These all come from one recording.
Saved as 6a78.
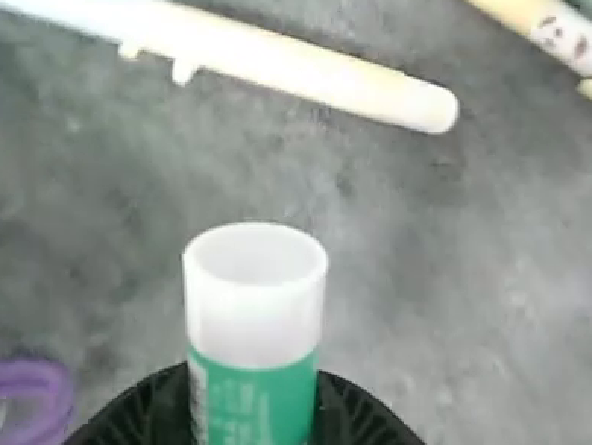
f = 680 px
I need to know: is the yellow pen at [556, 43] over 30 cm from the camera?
Nope.
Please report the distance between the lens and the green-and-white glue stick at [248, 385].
Roughly 11.0 cm.
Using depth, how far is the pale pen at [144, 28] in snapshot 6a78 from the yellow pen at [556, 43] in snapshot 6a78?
Roughly 9.7 cm.
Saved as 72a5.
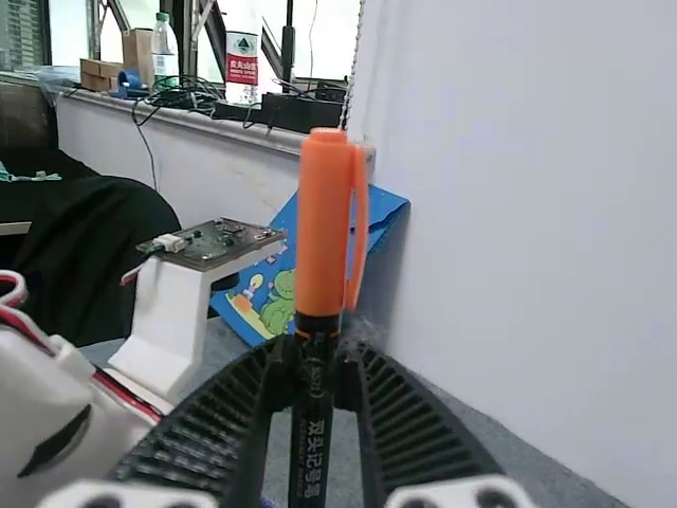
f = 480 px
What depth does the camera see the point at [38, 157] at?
Roughly 181.1 cm.
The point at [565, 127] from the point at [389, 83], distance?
Roughly 23.3 cm.
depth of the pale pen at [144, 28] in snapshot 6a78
Roughly 16.4 cm.
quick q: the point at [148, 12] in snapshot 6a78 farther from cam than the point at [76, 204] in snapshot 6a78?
Nope.
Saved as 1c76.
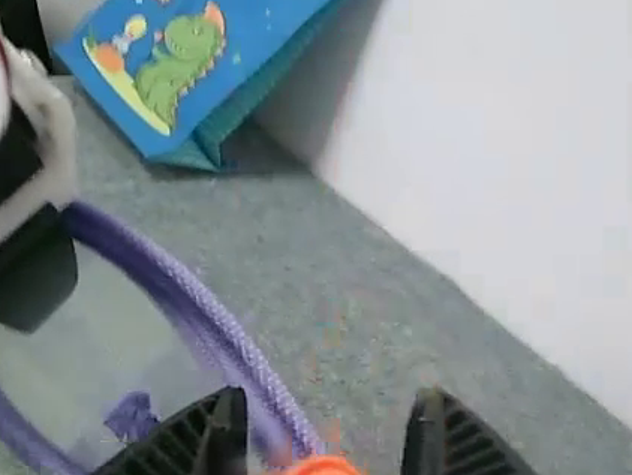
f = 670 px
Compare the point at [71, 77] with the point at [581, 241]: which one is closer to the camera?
The point at [581, 241].
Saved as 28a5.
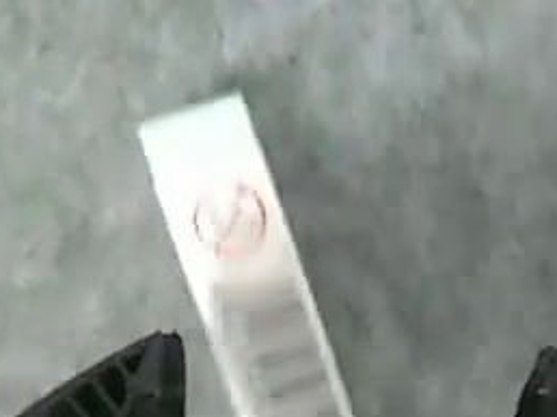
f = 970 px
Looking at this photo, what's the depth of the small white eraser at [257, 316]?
Roughly 13.3 cm.
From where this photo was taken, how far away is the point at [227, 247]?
Roughly 13.2 cm.
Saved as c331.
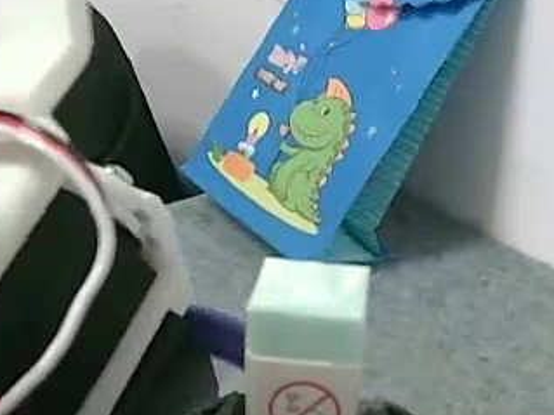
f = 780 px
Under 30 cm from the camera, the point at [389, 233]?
Nope.
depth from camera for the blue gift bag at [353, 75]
Roughly 57.1 cm.
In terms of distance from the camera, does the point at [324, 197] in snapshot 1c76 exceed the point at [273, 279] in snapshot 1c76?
Yep.
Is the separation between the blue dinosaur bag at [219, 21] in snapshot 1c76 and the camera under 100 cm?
Yep.
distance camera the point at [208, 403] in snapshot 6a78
Roughly 11.4 cm.
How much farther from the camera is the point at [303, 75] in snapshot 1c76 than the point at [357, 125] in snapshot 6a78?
44.8 cm.
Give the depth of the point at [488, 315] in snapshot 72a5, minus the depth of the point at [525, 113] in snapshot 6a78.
35.4 cm.
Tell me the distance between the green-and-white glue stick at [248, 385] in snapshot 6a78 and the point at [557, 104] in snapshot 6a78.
Roughly 11.5 cm.
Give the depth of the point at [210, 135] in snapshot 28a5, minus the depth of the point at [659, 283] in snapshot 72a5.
-27.1 cm.
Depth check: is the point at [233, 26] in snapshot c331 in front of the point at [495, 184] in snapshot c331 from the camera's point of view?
Nope.
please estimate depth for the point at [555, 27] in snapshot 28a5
Roughly 14.8 cm.
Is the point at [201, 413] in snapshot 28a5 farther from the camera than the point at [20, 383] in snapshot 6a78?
Nope.
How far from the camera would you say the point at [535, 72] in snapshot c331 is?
Roughly 53.8 cm.
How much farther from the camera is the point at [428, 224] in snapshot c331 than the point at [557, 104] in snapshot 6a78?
40.1 cm.
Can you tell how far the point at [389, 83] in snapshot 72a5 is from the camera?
Roughly 59.9 cm.
